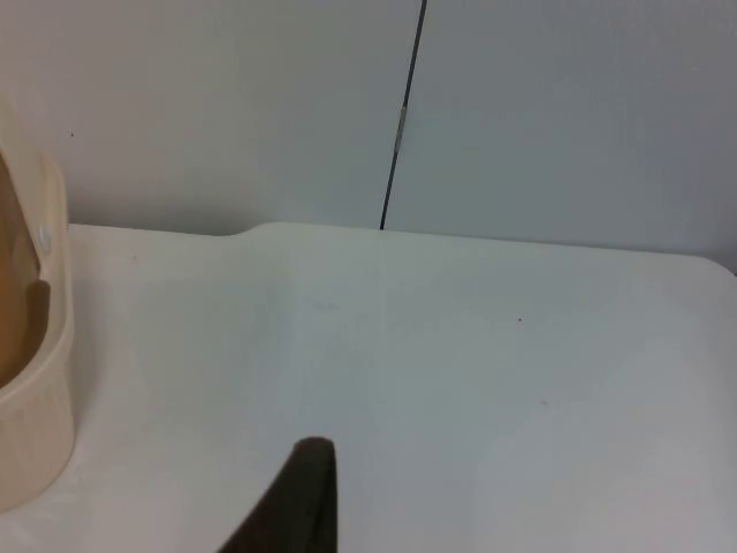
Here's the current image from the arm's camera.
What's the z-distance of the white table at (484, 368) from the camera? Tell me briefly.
Close to 24.7 in.
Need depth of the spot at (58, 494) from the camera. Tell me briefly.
19.4 in or so.
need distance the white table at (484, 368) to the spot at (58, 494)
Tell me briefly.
Just about 14.0 in.
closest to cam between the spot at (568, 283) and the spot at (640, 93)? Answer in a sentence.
That's the spot at (640, 93).
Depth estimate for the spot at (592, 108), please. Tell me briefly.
Looks like 25.0 in.
